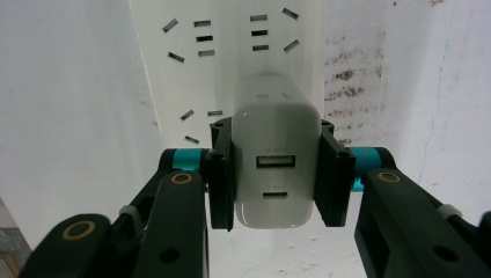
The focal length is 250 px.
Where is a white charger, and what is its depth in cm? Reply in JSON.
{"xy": [277, 118], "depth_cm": 8.5}
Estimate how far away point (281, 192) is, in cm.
9.7
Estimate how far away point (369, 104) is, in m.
0.16
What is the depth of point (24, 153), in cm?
16.5
